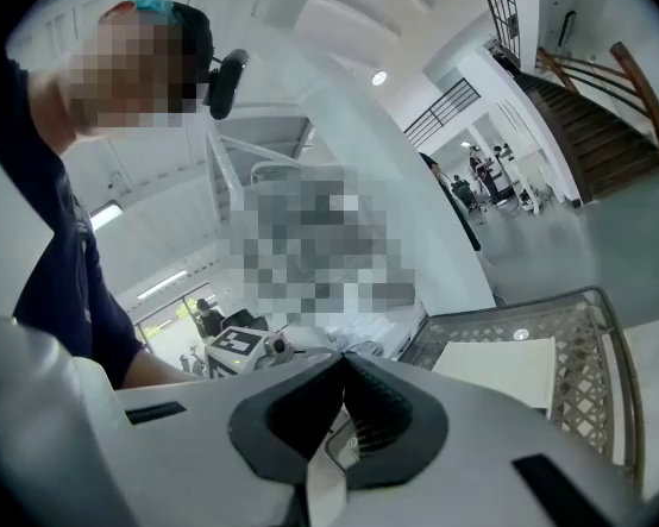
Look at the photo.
Input: distance camera the spot at pixel (440,114)
Output: 351.2 centimeters
Input: What's the camera's distance to the spot at pixel (408,127)?
Output: 428.5 centimeters
Input: Would you say the spot at pixel (209,220) lies more than 400 centimeters from where the camera is? Write 1 for yes and 0 for no.
Output: 0
Input: Which is closer to where the photo was taken from, the spot at pixel (270,143) or the spot at pixel (274,163)?
Output: The spot at pixel (274,163)
Input: The spot at pixel (491,296) is it farther from camera than the spot at pixel (277,124)? Write 1 for yes and 0 for no.
Output: 0
